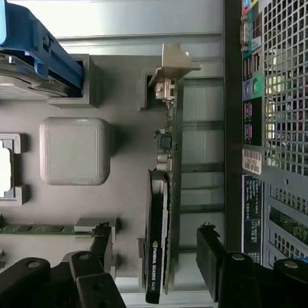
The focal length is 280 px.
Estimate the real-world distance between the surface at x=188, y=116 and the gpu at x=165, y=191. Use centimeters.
10.0 cm
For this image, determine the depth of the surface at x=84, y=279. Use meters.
0.088 m
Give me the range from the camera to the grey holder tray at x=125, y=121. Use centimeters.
25.4 cm
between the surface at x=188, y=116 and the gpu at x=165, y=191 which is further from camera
the surface at x=188, y=116
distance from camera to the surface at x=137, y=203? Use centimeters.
26.2 cm
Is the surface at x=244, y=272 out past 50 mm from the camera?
yes
